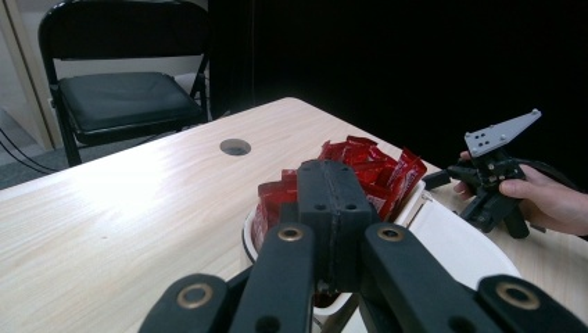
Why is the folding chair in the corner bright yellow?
It isn't yellow; it's black.
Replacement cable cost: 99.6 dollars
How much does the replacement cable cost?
The replacement cable costs 99.6 dollars.
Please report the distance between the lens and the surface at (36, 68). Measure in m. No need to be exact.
1.13
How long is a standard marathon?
About 42.2 kilometres
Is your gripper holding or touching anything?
Can't tell; its closed jaws block the view
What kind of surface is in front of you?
It is a light wood-coloured table top with a round hole in it.
